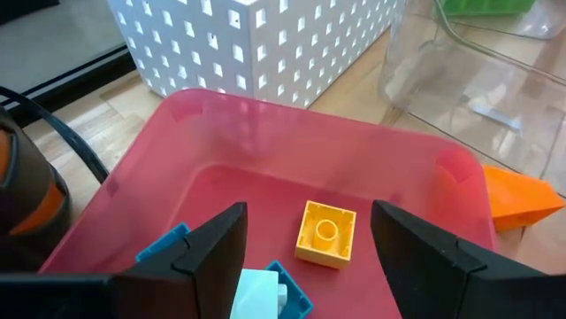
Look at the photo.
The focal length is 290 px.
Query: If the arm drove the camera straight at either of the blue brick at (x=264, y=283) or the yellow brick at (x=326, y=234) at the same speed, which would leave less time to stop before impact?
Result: The blue brick.
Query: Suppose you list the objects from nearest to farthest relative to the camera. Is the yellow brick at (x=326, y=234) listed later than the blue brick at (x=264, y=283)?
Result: Yes.
